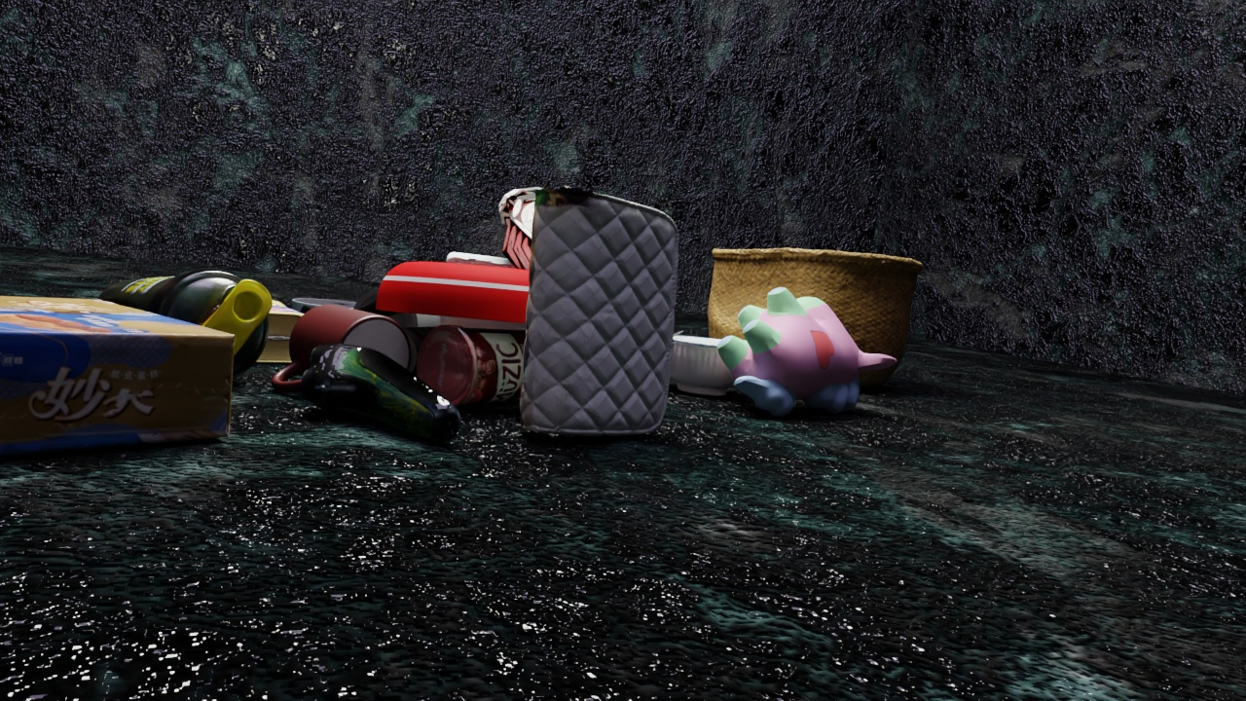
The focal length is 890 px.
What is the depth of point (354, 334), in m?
0.736
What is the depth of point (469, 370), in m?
0.771
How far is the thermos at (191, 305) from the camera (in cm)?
79.5
